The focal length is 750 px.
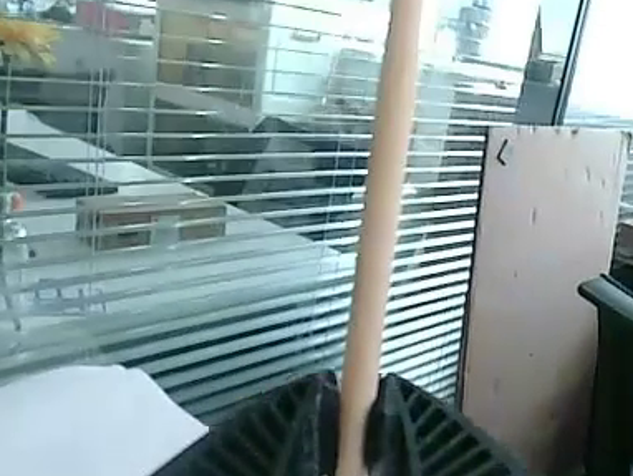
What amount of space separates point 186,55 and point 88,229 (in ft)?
0.67

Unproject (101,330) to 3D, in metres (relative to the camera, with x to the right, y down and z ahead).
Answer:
(-0.227, 0.099, 0.818)

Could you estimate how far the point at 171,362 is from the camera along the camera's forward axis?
885 mm

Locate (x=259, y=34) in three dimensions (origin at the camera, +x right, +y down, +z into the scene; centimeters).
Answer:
(-6.2, -22.4, 84.3)

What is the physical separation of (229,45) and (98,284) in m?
0.29

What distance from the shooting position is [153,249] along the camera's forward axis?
83.5 centimetres

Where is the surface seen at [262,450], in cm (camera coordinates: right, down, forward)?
(-0.8, 3.1, 10.9)

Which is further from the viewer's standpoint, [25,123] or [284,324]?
[284,324]

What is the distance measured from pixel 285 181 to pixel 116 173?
21.6 cm

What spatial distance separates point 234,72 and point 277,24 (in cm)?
7.6

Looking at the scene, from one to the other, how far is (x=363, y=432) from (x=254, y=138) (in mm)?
761

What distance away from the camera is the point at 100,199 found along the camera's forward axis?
78.0 centimetres

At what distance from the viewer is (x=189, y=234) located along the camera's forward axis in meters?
0.86

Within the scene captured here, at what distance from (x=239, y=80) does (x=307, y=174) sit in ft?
0.51

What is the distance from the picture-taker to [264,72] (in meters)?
0.86

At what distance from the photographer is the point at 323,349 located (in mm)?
1039

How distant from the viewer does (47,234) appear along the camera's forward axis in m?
0.75

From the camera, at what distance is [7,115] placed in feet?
2.30

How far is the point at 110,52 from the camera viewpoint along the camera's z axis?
745mm
